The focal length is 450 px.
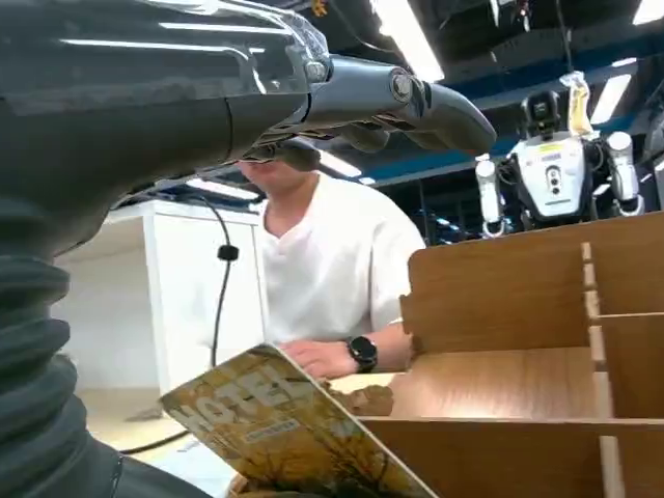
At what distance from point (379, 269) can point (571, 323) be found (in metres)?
0.625

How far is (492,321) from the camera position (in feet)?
0.763

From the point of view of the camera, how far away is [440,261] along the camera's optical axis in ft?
0.789

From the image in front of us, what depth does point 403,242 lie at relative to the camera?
2.763ft

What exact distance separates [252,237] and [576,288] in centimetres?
53.1

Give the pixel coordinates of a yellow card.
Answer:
[281,425]

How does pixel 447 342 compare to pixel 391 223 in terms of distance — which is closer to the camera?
pixel 447 342

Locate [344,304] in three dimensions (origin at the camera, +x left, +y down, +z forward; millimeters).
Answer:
(-26, 106, 860)

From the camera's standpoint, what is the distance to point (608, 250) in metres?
0.205

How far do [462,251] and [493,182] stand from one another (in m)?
1.811

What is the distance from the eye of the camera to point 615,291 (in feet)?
0.674

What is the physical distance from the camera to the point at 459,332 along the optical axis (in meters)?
0.241

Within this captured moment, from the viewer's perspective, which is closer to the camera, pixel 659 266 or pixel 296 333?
pixel 659 266

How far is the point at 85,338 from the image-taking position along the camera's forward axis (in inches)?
30.78

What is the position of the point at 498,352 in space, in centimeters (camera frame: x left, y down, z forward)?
(-8.8, 5.5, 23.2)

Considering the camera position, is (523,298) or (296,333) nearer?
(523,298)

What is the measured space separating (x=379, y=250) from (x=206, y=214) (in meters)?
0.357

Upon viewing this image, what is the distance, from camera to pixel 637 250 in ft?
0.653
